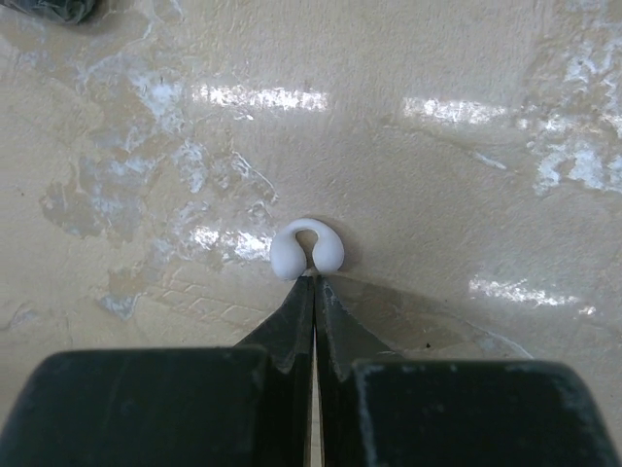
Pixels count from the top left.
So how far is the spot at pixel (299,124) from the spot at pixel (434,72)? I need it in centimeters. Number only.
5.0
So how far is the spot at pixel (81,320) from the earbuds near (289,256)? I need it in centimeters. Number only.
12.7
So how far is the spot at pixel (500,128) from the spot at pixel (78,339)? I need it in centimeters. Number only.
21.9
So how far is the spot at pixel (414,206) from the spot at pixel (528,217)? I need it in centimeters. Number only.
3.7
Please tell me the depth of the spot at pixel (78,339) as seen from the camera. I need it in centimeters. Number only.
19.9
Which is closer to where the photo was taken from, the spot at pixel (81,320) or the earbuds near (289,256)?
earbuds near (289,256)
